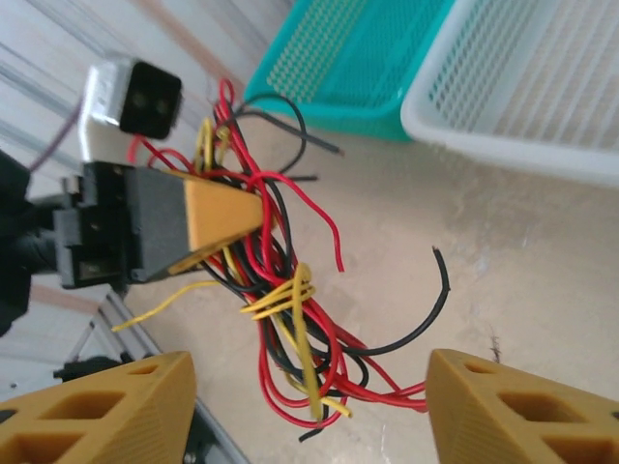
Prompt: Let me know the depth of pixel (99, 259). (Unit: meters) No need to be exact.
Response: 0.20m

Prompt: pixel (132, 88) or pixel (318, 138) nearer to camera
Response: pixel (132, 88)

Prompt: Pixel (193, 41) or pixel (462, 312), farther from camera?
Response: pixel (193, 41)

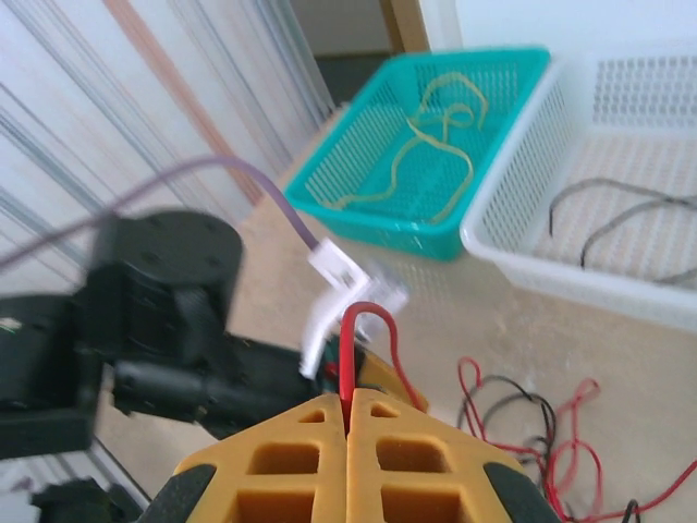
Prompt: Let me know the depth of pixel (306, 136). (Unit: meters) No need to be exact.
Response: 0.93m

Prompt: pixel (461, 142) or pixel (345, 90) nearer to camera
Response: pixel (461, 142)

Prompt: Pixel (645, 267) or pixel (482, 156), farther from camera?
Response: pixel (482, 156)

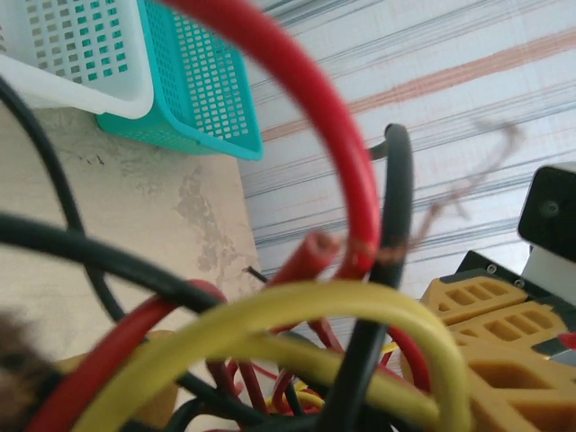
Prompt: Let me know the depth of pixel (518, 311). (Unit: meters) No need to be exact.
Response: 0.15m

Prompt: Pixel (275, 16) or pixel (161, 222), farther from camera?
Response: pixel (275, 16)

